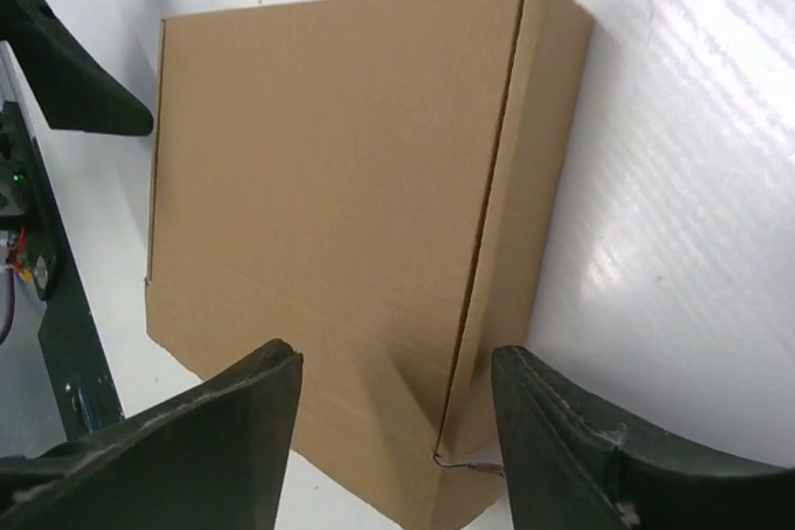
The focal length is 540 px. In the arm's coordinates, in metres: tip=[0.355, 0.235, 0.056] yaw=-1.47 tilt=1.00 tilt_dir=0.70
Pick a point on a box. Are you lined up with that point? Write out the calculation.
Box: pixel (359, 158)
Where the gripper would land if lowered vertically: (421, 348)
Error right in the image ≈ -0.025 m
Error up in the image ≈ 0.057 m
Image right, in the arm's axes = (cos(yaw), sin(yaw)) = (cos(-1.47), sin(-1.47)) = (0.101, -0.995)
Image up, in the arm's axes = (-sin(yaw), cos(yaw)) = (0.995, 0.101)
Move = error right × image right + error up × image up = -0.025 × (0.101, -0.995) + 0.057 × (0.995, 0.101) = (0.054, 0.031) m
Goal = tip + move = (0.355, 0.235) + (0.054, 0.031) = (0.409, 0.266) m
Distance to move = √(0.054² + 0.031²) = 0.062 m
Lined up (within 0.02 m)? 0.062 ≥ 0.02, so no
